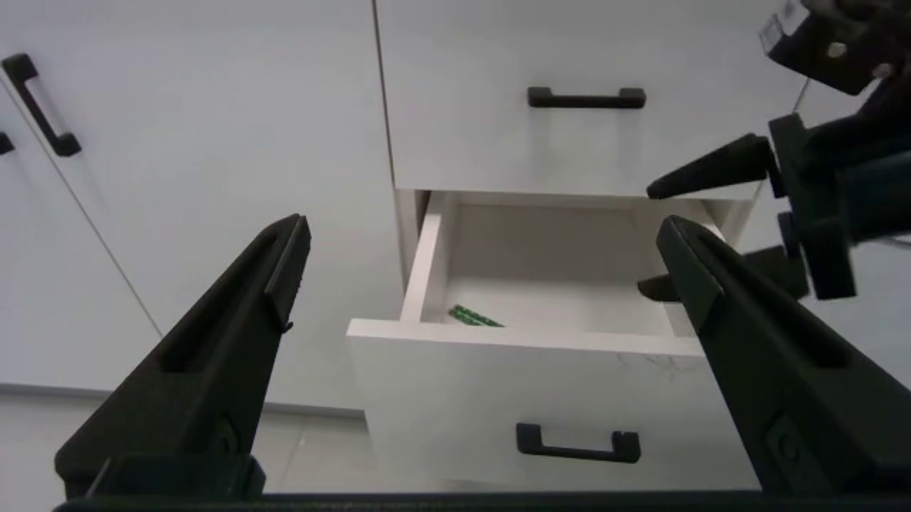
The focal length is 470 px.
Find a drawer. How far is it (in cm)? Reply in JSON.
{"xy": [473, 50], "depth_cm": 40.3}
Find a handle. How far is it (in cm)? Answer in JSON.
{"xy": [67, 144], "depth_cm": 48.1}
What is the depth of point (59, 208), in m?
0.548
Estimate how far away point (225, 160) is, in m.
0.489
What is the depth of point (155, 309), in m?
0.646
